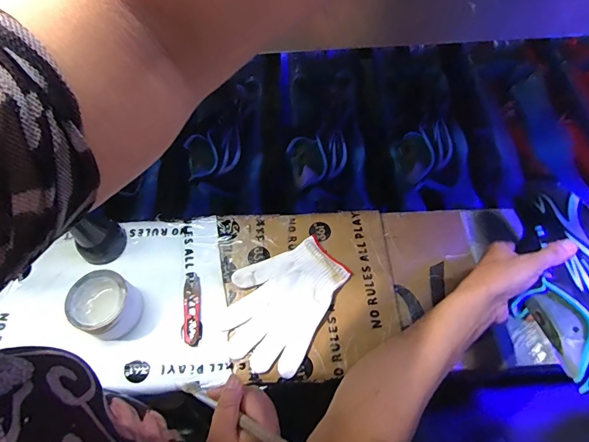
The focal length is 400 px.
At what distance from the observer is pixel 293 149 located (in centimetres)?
71.3

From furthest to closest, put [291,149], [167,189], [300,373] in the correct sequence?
[167,189] > [291,149] > [300,373]

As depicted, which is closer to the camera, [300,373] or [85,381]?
[85,381]

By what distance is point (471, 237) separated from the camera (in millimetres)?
609

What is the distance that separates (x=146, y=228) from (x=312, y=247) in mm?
265

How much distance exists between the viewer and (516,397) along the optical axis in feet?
2.302

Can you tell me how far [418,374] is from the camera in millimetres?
393

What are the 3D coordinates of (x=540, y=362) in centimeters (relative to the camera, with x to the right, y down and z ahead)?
(32.4, 18.6, 52.4)

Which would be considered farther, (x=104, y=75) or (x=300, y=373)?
(x=300, y=373)

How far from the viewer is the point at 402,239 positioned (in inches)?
24.05

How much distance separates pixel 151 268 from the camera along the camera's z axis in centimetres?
60.0

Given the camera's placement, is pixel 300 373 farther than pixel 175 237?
No

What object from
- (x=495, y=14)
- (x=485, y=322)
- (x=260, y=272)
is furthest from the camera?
(x=260, y=272)

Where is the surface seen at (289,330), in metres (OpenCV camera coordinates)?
(-0.006, 0.150, 0.543)

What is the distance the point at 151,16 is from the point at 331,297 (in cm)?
44.1

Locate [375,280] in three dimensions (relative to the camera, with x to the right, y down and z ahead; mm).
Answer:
(118, 87, 576)

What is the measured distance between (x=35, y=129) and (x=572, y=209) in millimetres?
532

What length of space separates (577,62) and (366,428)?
93.7cm

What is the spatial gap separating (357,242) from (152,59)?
1.509 ft

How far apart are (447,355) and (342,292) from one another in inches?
7.32

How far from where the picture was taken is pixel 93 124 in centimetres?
17.8

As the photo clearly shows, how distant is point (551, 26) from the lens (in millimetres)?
330

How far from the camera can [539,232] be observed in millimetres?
485
